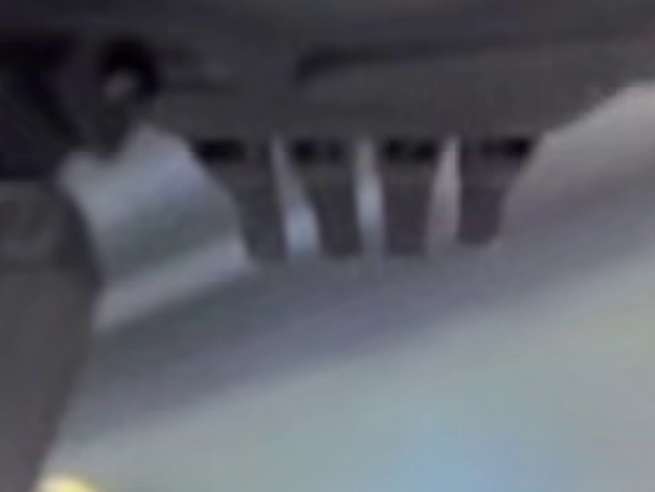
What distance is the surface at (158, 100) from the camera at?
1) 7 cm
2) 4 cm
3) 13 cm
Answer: 1
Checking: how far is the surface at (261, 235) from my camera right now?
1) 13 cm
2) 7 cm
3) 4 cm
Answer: 1
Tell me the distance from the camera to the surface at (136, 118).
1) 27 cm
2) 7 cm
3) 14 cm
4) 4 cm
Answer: 2
